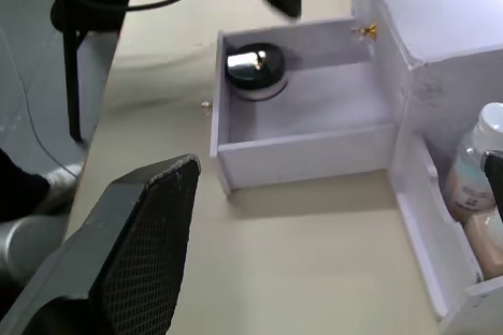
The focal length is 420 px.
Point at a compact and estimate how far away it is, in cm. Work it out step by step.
Position in the image: (256, 67)
Edges: (226, 71), (285, 71)
Span in the image = 285 − 226 = 59 px
Physical span ≈ 5.1 cm
Depth = focal length × physical span / span in the image = 420 × 5.1 / 59 = 36.3 cm
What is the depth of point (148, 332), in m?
0.070
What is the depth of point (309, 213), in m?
0.316
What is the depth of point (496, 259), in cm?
21.3
